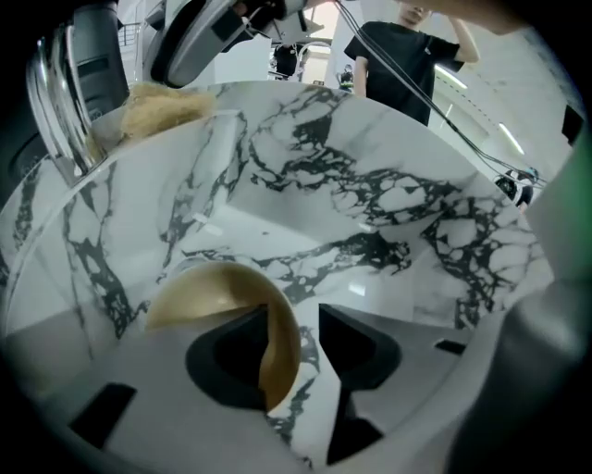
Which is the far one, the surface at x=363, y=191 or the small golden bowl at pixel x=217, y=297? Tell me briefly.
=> The surface at x=363, y=191 lies farther out.
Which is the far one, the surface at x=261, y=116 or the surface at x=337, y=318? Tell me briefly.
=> The surface at x=261, y=116 lies farther out.
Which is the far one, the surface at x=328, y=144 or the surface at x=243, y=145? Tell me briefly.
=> The surface at x=243, y=145 lies farther out.
